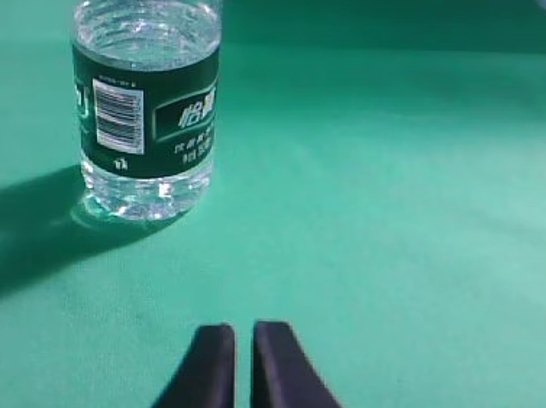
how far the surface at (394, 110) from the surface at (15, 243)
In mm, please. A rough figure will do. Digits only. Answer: 223
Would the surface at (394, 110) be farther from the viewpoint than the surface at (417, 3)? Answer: Nope.
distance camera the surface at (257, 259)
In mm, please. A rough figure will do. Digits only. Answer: 316
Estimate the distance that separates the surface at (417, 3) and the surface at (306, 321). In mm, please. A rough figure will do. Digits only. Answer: 316
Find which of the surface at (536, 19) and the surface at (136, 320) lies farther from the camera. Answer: surface at (536, 19)
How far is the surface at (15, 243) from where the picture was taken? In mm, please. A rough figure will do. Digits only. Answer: 310
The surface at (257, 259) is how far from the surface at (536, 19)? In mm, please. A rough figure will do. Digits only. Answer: 321
